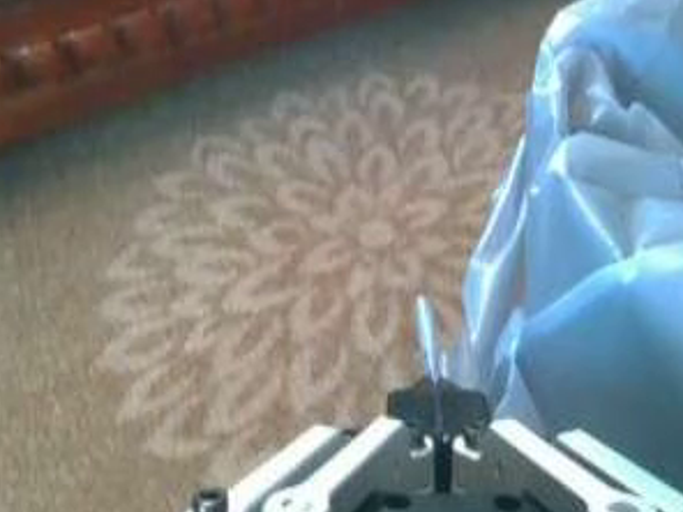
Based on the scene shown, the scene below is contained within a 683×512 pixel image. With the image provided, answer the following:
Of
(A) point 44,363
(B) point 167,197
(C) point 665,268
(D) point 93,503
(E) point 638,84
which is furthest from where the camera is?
(B) point 167,197

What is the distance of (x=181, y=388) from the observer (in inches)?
21.28

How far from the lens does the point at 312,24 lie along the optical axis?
27.52 inches

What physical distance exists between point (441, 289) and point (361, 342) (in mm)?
74

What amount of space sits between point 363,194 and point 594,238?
495 mm

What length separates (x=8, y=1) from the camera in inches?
23.36

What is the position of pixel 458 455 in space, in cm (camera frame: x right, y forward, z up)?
(2.5, 16.2, -3.1)

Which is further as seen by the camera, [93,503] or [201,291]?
[201,291]

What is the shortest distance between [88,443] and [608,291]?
425mm

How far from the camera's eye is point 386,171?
68.8cm

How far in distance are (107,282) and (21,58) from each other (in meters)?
0.148

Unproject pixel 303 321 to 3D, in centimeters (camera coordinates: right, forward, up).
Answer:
(-2.6, 57.1, -3.5)

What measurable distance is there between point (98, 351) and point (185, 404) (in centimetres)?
8.9

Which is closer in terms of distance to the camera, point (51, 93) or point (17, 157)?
point (51, 93)

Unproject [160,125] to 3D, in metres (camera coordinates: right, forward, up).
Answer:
(-0.184, 0.785, 0.102)

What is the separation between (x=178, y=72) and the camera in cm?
66.5

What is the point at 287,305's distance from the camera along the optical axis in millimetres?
583

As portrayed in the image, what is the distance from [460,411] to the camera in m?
0.172

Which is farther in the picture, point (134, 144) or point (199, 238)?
point (134, 144)

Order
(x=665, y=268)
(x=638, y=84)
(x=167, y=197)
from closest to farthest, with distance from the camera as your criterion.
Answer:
(x=665, y=268) → (x=638, y=84) → (x=167, y=197)

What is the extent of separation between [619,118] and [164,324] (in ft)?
1.435

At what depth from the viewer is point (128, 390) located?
21.45 inches

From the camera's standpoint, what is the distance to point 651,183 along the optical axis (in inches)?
7.19
